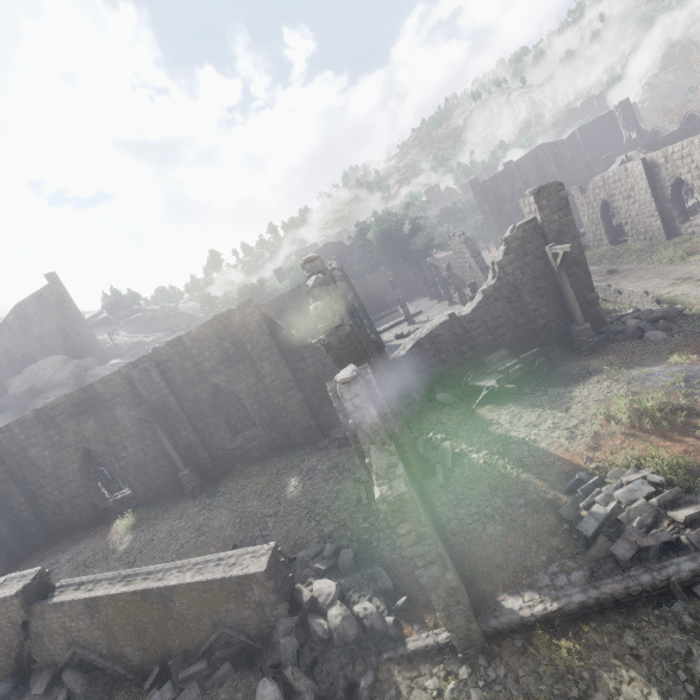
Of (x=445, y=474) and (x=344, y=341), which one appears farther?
(x=445, y=474)

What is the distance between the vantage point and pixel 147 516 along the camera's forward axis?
1731 cm

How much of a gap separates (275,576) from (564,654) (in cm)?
605

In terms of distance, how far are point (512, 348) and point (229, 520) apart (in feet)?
46.7

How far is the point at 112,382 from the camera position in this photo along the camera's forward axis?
1811 centimetres

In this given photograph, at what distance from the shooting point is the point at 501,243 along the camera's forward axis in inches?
690

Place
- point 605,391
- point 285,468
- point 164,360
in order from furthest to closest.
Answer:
point 164,360 > point 285,468 > point 605,391

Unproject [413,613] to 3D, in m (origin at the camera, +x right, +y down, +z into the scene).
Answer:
(1.42, 5.93, 8.65)

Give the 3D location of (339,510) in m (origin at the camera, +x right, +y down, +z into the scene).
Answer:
(-0.34, 5.16, 12.31)

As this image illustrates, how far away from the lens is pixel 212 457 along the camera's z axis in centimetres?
1899

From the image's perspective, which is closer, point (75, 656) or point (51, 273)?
point (75, 656)

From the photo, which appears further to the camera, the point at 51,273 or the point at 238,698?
the point at 51,273

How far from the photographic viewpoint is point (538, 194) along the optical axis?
1624cm

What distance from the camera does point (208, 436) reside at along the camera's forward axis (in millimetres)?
18759

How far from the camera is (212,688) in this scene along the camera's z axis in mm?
8835

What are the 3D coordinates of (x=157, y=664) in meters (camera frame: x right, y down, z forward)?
(-4.72, 7.71, 9.34)

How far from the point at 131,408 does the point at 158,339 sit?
38.4 metres

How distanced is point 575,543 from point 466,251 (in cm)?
2403

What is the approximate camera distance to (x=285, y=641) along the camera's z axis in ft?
28.1

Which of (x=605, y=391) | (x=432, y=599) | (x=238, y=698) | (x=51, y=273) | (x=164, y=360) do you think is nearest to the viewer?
(x=432, y=599)

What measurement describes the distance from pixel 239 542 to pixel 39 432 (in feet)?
44.3

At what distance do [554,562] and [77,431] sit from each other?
20618 mm

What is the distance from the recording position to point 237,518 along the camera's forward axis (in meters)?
14.2
